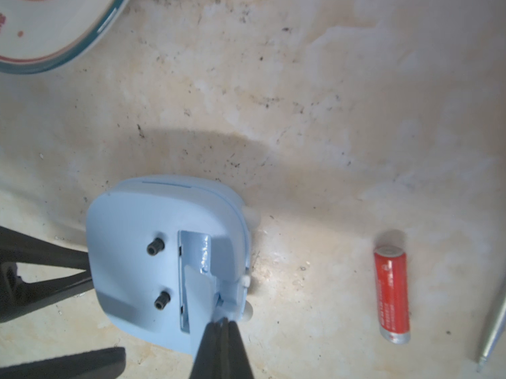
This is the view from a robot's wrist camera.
the red battery length estimate = 5.0cm
